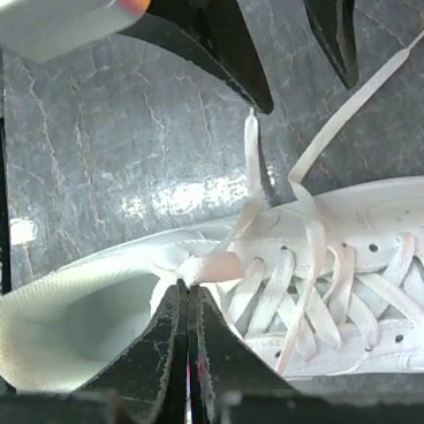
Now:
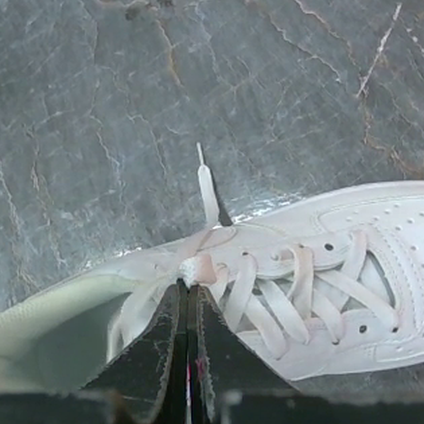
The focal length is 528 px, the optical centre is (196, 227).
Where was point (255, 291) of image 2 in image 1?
[290, 289]
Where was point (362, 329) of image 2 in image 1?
[398, 338]
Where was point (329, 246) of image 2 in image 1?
[373, 248]
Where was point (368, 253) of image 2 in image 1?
[414, 259]
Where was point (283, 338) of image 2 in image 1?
[314, 341]
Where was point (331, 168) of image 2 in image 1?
[386, 153]
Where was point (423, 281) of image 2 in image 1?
out of view
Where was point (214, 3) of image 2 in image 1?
out of view
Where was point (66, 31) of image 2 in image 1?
out of view
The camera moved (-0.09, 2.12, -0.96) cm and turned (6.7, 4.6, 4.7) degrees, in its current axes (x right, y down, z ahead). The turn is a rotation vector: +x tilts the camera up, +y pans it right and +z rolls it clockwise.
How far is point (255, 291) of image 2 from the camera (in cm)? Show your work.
In image 1: (290, 289)
Lens distortion: small
With the camera's turn undone = (290, 289) rotated by (-6.7, -4.6, -4.7) degrees = (256, 345)
Disparity in y = 345 - 291 = 54 px
Pixels from centre = 345 - 227 = 118 px
Depth = (focal length * move down - pixels from centre * move ahead) / disparity = (528 * 2.12 - 118 * (-0.96)) / 54 = (1119.36 - (-113.28)) / 54 = 1232.64 / 54 = 22.8 cm
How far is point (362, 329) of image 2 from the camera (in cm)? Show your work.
In image 1: (398, 338)
Lens distortion: small
With the camera's turn undone = (398, 338) rotated by (-6.7, -4.6, -4.7) degrees = (367, 385)
Disparity in y = 385 - 329 = 56 px
Pixels from centre = 385 - 227 = 158 px
Depth = (focal length * move down - pixels from centre * move ahead) / disparity = (528 * 2.12 - 158 * (-0.96)) / 56 = (1119.36 - (-151.68)) / 56 = 1271.04 / 56 = 22.7 cm
